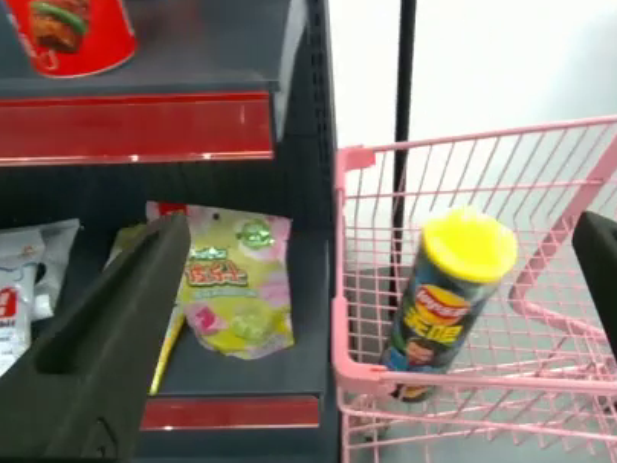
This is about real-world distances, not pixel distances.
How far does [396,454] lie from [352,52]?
160.6 centimetres

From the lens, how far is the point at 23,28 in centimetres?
31.3

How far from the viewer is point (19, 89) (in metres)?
0.330

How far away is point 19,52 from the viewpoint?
1.219ft

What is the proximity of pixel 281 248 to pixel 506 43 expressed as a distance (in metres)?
2.140

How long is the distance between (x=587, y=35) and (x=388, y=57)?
100.9 centimetres

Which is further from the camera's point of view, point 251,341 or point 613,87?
point 613,87

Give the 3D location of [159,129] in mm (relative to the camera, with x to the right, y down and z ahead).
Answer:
(-94, -64, 329)

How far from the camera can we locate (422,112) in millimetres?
1993

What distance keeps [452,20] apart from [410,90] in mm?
1830

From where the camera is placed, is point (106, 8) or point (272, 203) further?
point (272, 203)

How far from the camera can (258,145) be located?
0.331 m

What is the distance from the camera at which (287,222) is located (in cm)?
55.7

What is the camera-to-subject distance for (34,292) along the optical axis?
28.93 inches

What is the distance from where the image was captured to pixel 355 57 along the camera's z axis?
207.0 cm

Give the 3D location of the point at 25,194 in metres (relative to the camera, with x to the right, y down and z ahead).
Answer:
(-0.436, -0.056, 0.813)

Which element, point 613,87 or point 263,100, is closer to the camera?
point 263,100

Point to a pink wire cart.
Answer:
(587,170)
